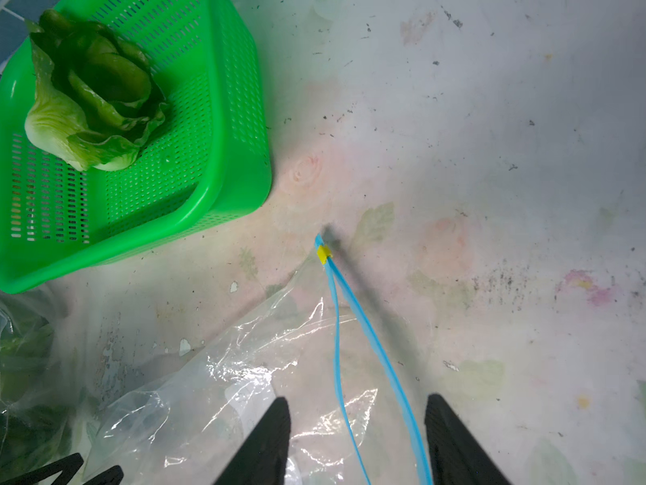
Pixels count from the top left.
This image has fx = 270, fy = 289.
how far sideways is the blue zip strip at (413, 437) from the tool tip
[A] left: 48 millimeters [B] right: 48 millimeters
B
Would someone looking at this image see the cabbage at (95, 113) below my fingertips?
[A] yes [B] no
B
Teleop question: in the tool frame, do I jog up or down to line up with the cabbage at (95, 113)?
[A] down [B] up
B
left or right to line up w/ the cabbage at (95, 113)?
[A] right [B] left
B
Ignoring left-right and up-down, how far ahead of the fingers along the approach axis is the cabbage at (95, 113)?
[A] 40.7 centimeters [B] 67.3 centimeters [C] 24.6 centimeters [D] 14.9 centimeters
C
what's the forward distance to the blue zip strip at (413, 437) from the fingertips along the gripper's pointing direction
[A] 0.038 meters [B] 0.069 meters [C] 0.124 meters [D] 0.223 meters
B
